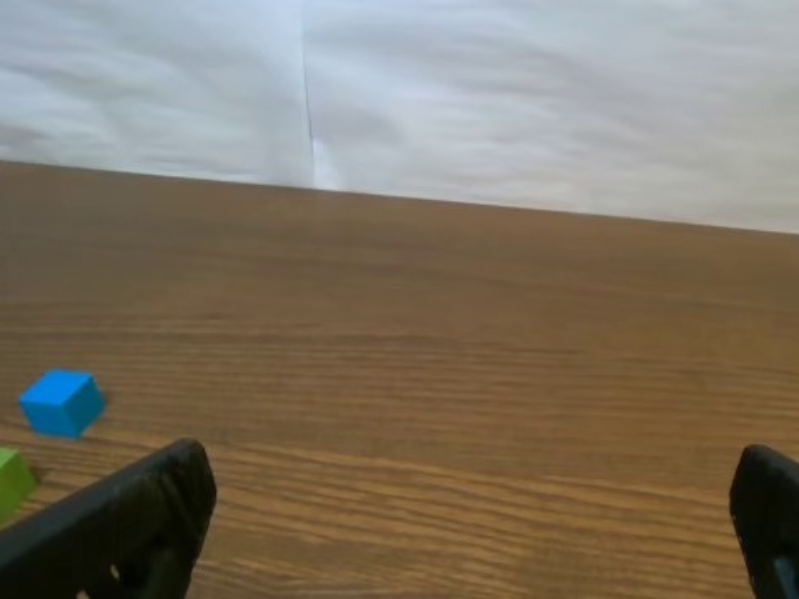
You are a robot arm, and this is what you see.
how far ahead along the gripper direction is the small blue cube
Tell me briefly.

Estimated 16.0 cm.

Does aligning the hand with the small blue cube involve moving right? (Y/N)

N

